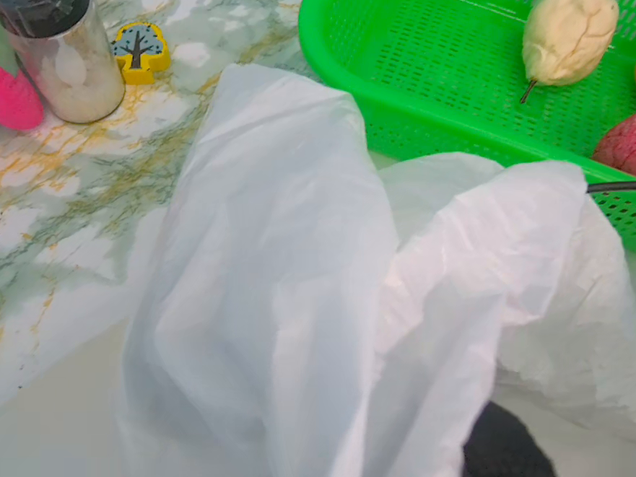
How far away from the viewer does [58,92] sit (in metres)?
0.363

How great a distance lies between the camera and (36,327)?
12.77 inches

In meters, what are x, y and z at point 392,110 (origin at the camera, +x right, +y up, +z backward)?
(0.048, 0.078, -0.318)

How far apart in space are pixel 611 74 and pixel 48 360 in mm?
526

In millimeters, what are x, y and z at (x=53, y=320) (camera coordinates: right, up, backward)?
(-184, -53, -327)

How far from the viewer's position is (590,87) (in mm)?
458

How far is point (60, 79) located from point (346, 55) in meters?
0.230

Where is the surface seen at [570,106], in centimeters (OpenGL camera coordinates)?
(22.5, 11.1, -44.8)

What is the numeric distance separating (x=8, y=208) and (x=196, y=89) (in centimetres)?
17.6

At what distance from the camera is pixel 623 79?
1.531 feet

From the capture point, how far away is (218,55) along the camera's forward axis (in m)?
0.440

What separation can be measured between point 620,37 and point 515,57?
10.2cm

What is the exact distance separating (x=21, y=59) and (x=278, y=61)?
0.208 meters

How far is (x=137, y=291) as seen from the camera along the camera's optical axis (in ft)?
1.119

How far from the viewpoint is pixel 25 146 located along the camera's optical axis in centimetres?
38.2

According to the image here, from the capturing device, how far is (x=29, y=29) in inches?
12.27

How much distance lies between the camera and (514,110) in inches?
17.30

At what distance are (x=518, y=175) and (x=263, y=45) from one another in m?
0.385
